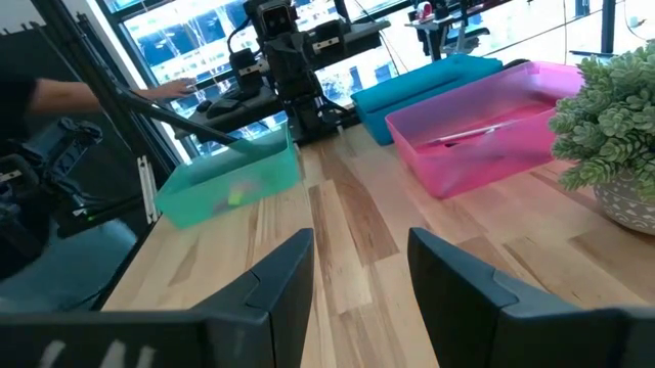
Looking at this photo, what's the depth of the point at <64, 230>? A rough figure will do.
The camera is 757 millimeters from the point at <64, 230>.
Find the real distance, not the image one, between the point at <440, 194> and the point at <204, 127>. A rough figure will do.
About 523 millimeters, straight-line.
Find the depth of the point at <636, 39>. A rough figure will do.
Maybe 2789 millimeters.
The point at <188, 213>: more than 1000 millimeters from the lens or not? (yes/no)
No
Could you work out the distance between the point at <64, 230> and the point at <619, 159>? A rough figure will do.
Just about 982 millimeters.
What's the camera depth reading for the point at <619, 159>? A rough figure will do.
Estimated at 229 millimeters.
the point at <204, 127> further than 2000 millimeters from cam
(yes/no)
No
